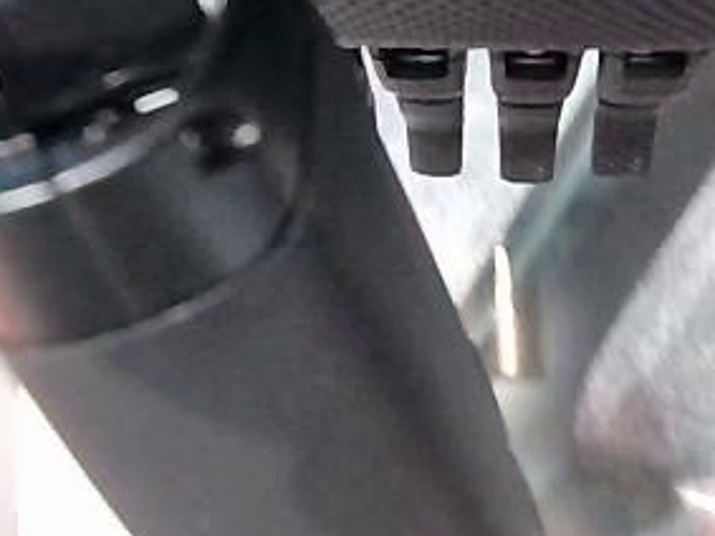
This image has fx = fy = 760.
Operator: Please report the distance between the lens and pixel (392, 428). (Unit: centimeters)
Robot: 10.9 centimeters
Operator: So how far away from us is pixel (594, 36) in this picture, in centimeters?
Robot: 8.0 centimeters
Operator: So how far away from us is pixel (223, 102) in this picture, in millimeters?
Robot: 76 millimeters
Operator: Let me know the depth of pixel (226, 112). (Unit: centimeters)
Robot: 7.6 centimeters
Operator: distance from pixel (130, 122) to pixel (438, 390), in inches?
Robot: 2.4 inches
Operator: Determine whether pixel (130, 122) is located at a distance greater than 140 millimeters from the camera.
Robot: no
